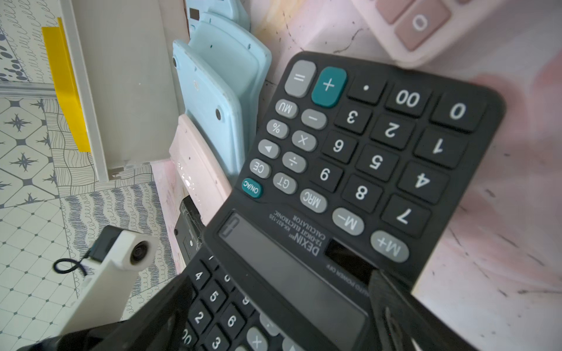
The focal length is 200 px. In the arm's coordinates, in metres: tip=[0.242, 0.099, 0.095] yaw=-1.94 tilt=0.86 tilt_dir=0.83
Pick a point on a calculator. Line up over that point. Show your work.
Calculator: at (373, 138)
Spot straight below the gripper: (309, 262)
Error right in the image ≈ 0.017 m
Error up in the image ≈ 0.065 m
Image right, in the arm's axes = (cos(yaw), sin(yaw)) = (cos(-1.94), sin(-1.94)) = (-0.361, -0.933)
Image up, in the arm's axes = (-sin(yaw), cos(yaw)) = (0.933, -0.361)
Move = error right × image right + error up × image up = 0.017 × (-0.361, -0.933) + 0.065 × (0.933, -0.361) = (0.055, -0.039) m
Target = tip + move = (0.242, 0.099) + (0.055, -0.039) = (0.297, 0.060) m
Distance to move = √(0.055² + (-0.039)²) = 0.067 m
Lined up before the move (within 0.02 m)? 0.067 ≥ 0.02, so no
